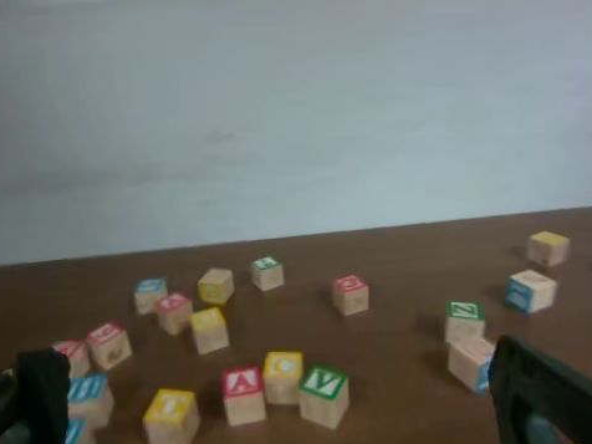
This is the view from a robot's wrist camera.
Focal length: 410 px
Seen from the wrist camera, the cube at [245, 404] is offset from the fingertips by 16 millimeters left.
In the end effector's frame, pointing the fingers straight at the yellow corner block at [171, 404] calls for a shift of 74 millimeters left and 192 millimeters down.
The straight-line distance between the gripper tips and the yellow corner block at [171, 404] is 253 millimeters.
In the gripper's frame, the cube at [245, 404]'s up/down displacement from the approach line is 197 millimeters down.
